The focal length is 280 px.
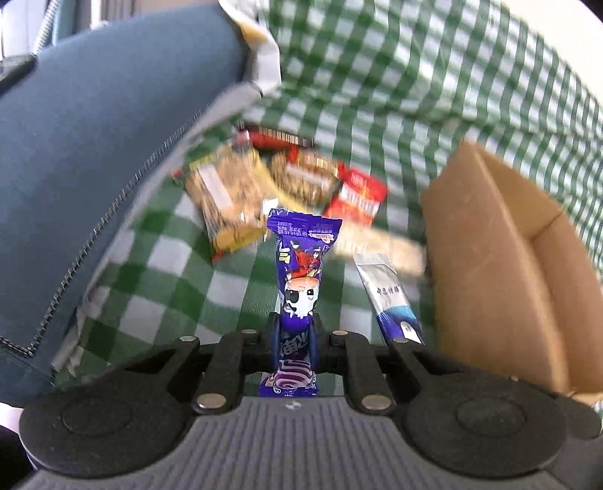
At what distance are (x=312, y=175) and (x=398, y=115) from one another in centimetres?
31.3

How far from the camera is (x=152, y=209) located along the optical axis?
0.807 ft

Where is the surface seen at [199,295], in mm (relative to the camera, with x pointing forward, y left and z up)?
(223, 80, -36)

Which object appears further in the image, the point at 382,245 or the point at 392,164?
the point at 392,164

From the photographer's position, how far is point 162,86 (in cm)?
21.8

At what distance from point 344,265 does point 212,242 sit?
13.8 cm

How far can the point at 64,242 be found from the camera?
0.155m

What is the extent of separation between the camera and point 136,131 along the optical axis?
21.0 centimetres

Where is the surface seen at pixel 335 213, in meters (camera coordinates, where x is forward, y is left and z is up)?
(0.330, -0.048, 0.046)

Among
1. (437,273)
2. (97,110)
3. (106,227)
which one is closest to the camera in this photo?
(97,110)

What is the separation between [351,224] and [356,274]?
2.12 inches

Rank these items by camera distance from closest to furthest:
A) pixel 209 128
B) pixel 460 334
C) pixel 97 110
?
pixel 97 110, pixel 460 334, pixel 209 128

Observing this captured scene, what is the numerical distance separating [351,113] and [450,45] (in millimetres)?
285

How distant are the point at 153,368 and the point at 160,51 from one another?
0.294 m

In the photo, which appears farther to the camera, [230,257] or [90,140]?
[230,257]

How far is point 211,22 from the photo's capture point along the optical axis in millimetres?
295

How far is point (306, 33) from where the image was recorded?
415 millimetres

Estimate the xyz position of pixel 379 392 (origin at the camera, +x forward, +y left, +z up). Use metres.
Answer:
(0.062, -0.021, -0.035)

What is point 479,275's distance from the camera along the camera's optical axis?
22.9cm

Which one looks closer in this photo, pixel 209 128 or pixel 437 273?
pixel 437 273

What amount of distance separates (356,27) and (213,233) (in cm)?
46.3

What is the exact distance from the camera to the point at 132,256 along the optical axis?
0.719 feet

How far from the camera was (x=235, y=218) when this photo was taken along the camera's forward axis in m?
0.246
